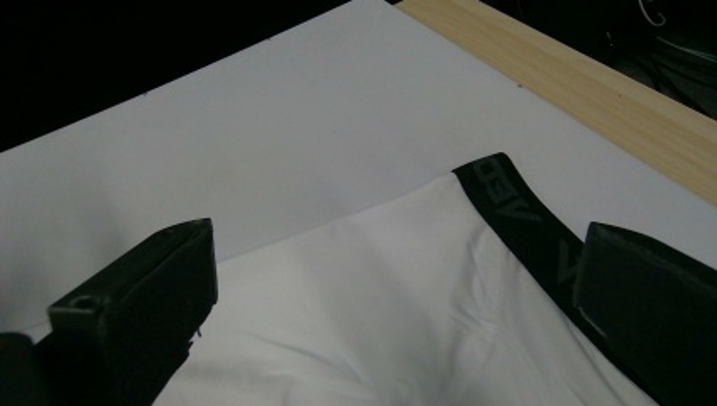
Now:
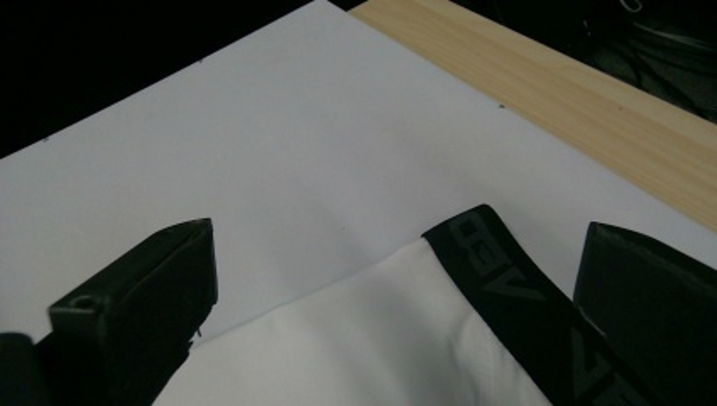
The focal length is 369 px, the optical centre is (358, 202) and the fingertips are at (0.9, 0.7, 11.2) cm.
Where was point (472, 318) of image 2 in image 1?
[487, 230]
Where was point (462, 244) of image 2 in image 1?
[482, 179]
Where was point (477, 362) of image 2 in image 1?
[488, 258]
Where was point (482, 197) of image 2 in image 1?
[499, 150]
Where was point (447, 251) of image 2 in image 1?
[470, 183]
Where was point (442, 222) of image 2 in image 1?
[467, 163]
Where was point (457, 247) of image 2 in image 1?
[478, 181]
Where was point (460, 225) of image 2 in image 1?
[481, 166]
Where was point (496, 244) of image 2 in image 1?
[508, 181]
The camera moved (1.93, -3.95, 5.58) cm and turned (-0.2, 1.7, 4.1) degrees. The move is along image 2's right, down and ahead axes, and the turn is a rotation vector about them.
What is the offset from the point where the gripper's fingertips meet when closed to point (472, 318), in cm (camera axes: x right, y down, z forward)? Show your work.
In image 1: (487, 230)
Lens distortion: small
With the camera's turn undone = (487, 230) rotated by (0.2, -1.7, -4.1) degrees = (476, 220)
Parallax in y = 220 - 318 = -98 px
Pixels from centre = 220 - 202 = 18 px
Depth = (focal length · move down - pixels from centre · move ahead) / parallax = (369 · (-3.95) - 18 · 5.58) / (-98) = (-1457.55 - 100.44) / (-98) = -1557.99 / (-98) = 15.9 cm
Right of the camera = (x - centre x) · depth / focal length = (472 - 358) · 15.9 / 369 = 4.9 cm
Down from the camera = (y - centre y) · depth / focal length = (318 - 202) · 15.9 / 369 = 5.0 cm
Offset = (right, down, depth) - fingertips = (4.9, 5.0, 15.9) - (0.9, 0.7, 11.2) = (4.0, 4.3, 4.7) cm
Is that point where the fingertips would close? no
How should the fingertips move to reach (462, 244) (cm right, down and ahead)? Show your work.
In image 1: (482, 179)
Lens distortion: small
With the camera's turn undone = (482, 179) rotated by (0.2, -1.7, -4.1) degrees = (468, 170)
Parallax in y = 170 - 244 = -74 px
Pixels from centre = 170 - 202 = -32 px
Depth = (focal length · move down - pixels from centre · move ahead) / parallax = (369 · (-3.95) - (-32) · 5.58) / (-74) = (-1457.55 - (-178.56)) / (-74) = -1278.99 / (-74) = 17.3 cm
Right of the camera = (x - centre x) · depth / focal length = (462 - 358) · 17.3 / 369 = 4.9 cm
Down from the camera = (y - centre y) · depth / focal length = (244 - 202) · 17.3 / 369 = 2.0 cm
Offset = (right, down, depth) - fingertips = (4.9, 2.0, 17.3) - (0.9, 0.7, 11.2) = (4.0, 1.3, 6.1) cm
Is that point where the fingertips would close? no
